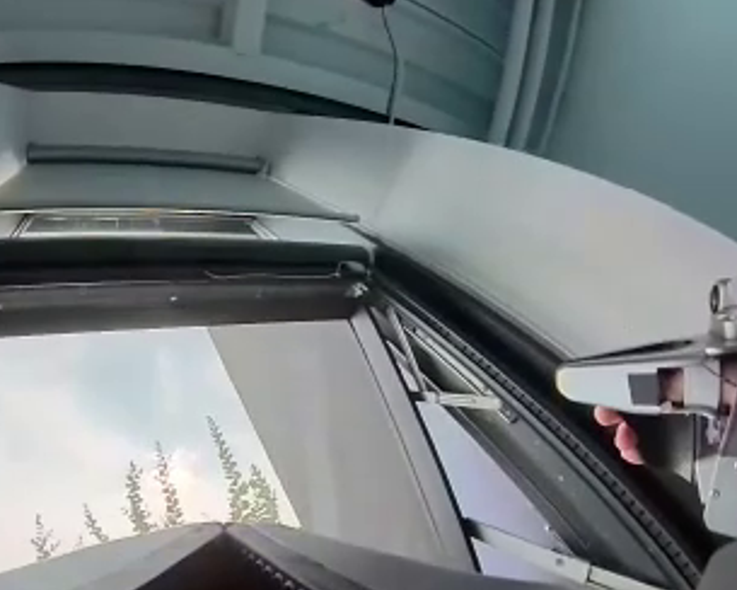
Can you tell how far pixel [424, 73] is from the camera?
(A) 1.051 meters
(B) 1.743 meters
B
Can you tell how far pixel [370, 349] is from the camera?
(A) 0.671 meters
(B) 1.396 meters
A
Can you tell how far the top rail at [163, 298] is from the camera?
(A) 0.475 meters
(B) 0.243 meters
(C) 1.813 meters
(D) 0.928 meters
A
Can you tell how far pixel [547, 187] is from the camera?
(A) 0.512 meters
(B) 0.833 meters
A
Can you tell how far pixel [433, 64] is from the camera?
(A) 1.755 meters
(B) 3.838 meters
A
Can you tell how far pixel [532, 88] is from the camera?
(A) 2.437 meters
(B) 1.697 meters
B
